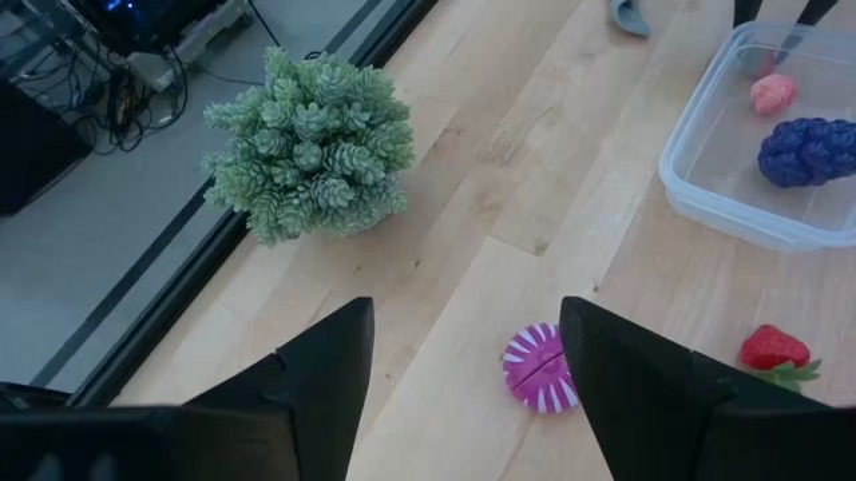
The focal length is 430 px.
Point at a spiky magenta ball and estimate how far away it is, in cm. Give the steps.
Location: (541, 368)
Opposite edges: (524, 331), (548, 413)
Span in pixels = sqrt((548 - 524)^2 + (413 - 331)^2) = 85 px
Real span: about 5.0 cm
Depth = focal length * real span / span in pixels = 430 * 5.0 / 85 = 25.3 cm
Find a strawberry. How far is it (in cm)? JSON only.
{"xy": [777, 350], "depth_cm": 24.6}
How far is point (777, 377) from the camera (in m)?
0.245
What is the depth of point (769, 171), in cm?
30.0
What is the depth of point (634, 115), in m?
0.374
